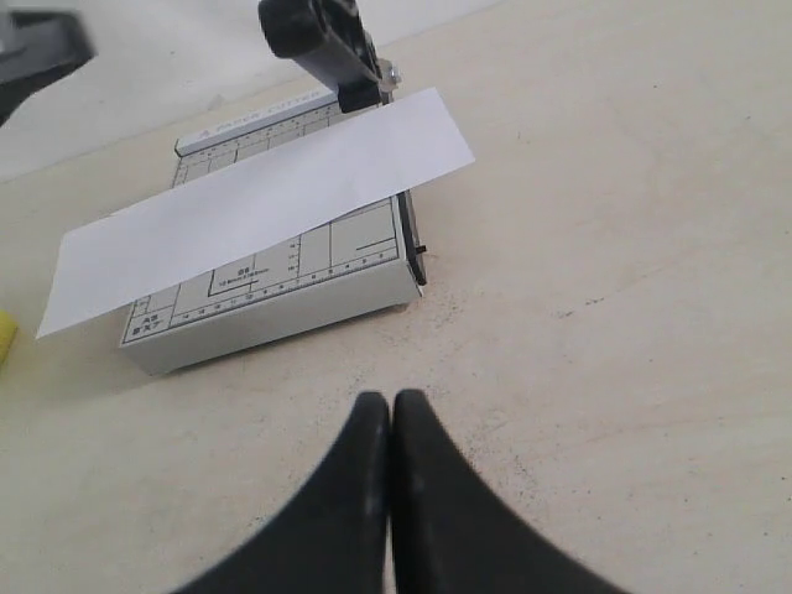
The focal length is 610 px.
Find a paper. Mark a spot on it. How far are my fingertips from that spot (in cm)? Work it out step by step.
Where the fingertips would meet: pixel (391, 433), depth ≈ 12.0 cm
Paper: pixel (238, 210), depth ≈ 42.4 cm
Forward = object depth − fingertip depth = 42.4 − 12.0 = 30.4 cm
Right of the fingertips ≈ -10.7 cm
Down from the fingertips ≈ -7.4 cm
Straight-line distance = √(forward² + right² + down²) = √(30.4² + (-10.7)² + (-7.4)²) = 33.1 cm
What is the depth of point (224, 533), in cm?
29.7
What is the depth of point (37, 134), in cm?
66.9
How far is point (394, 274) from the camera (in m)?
0.337
